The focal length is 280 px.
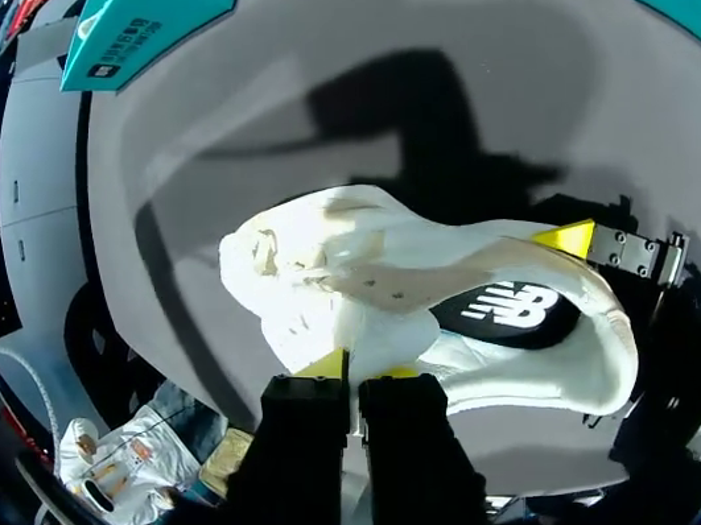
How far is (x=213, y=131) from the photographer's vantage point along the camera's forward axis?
0.245m

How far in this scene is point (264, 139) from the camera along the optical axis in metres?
0.224

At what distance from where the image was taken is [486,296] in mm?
151

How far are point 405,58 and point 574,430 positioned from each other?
1.292 feet

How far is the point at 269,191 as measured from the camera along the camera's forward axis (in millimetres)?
238

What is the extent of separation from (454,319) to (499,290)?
0.035m

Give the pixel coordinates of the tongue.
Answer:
(357, 327)

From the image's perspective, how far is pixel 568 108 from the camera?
126 millimetres

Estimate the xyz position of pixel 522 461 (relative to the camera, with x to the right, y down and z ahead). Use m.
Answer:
(0.199, 0.244, 0.223)

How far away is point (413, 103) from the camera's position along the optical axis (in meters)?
0.170

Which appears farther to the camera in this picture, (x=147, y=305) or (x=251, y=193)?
(x=147, y=305)

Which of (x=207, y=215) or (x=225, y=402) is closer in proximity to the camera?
(x=207, y=215)

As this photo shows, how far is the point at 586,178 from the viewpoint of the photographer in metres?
0.136

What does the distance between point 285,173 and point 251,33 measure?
0.160 m

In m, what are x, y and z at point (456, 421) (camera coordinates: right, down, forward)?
(0.105, 0.164, 0.238)

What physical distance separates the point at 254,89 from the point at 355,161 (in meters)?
0.128

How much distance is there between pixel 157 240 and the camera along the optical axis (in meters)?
0.343

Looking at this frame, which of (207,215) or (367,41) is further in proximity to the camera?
(207,215)
